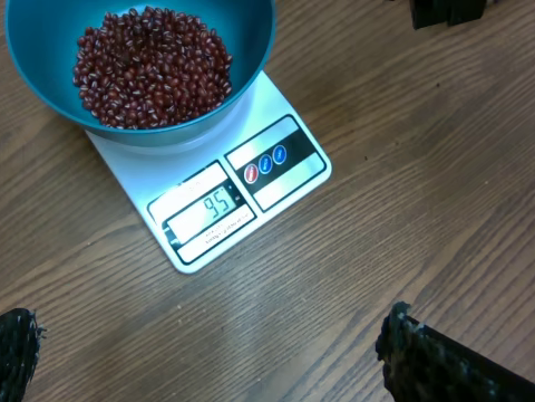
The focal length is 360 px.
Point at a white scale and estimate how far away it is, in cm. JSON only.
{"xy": [208, 185], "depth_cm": 28.3}
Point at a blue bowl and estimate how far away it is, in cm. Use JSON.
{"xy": [46, 22], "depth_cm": 24.7}
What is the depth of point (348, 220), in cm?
30.2
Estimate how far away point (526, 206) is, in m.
0.31
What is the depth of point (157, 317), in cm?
27.7
